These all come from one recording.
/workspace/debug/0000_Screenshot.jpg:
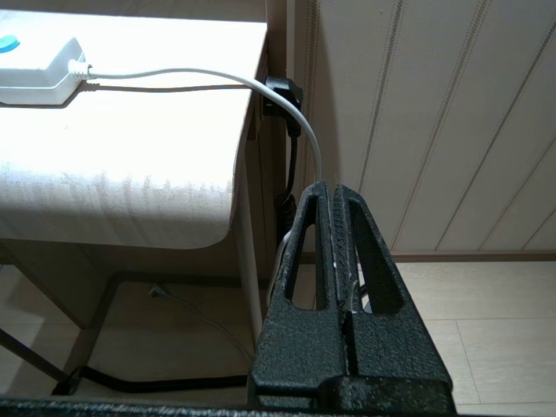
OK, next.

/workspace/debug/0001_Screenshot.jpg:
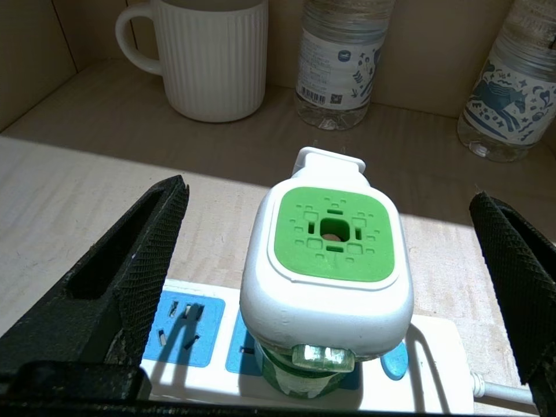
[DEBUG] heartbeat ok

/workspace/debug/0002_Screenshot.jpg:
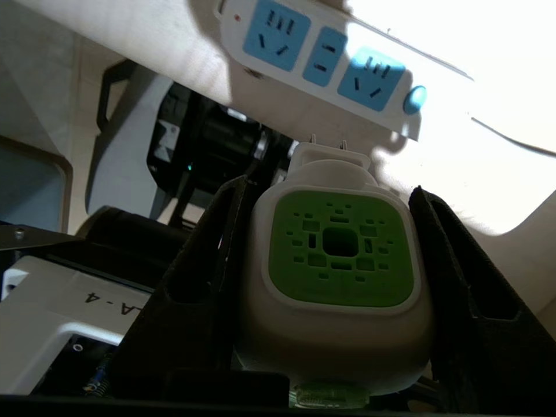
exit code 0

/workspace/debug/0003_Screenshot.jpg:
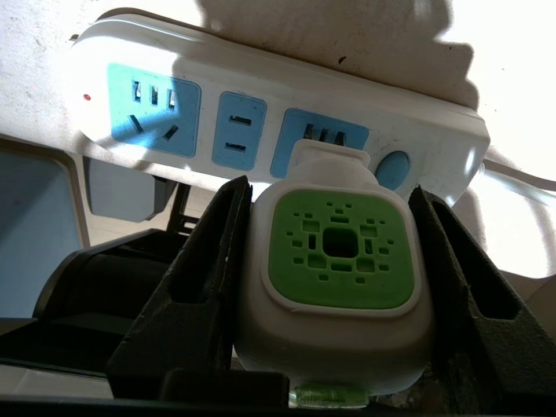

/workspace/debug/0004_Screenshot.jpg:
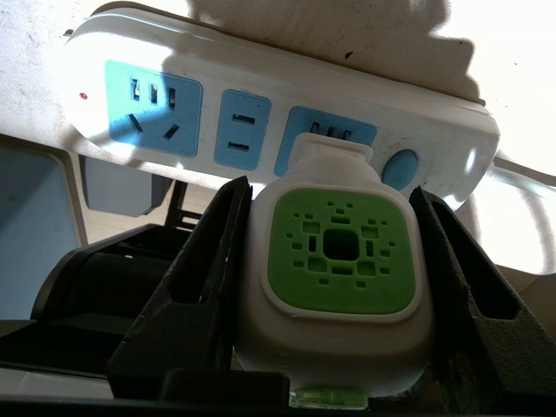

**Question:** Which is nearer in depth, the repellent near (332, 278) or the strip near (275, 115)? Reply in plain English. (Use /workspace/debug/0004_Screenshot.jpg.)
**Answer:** The repellent is the nearer one.

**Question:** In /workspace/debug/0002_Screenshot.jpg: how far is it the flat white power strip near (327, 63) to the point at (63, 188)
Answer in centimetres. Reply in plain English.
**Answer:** Best guess: 115.6 cm.

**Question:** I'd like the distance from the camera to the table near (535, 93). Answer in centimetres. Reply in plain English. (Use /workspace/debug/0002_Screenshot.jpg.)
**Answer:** It's about 25.8 cm away.

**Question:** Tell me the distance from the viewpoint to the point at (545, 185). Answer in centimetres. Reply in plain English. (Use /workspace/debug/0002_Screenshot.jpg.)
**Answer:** Its depth is about 28.8 cm.

